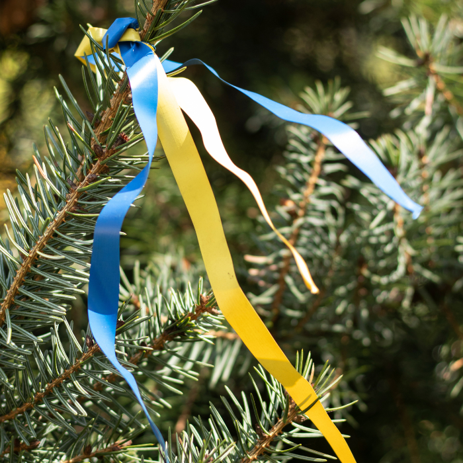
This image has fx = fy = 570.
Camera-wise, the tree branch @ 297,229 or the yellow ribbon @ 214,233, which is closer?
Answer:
the yellow ribbon
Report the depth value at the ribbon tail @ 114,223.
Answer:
0.294 m
